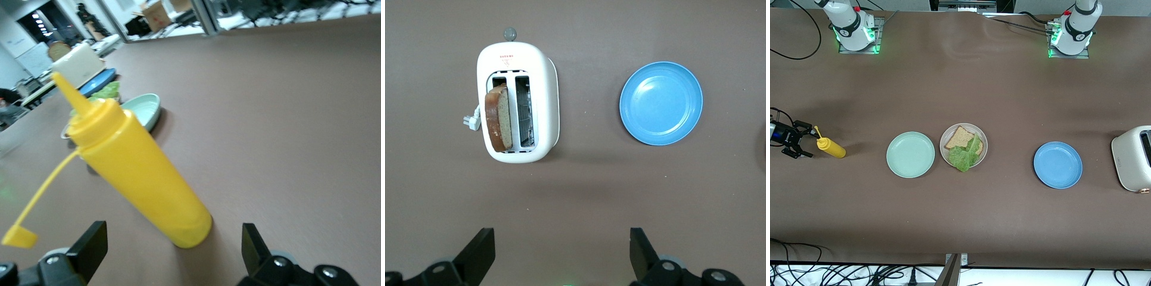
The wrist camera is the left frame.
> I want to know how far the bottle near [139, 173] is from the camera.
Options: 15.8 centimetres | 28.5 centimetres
15.8 centimetres
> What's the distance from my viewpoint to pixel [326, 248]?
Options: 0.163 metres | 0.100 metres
0.163 metres
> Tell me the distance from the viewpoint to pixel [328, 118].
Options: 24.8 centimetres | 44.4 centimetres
24.8 centimetres
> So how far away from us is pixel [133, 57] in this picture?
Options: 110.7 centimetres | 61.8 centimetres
110.7 centimetres
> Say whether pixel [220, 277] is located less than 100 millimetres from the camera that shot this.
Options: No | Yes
No
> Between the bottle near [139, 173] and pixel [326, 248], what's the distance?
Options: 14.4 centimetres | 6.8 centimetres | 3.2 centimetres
14.4 centimetres
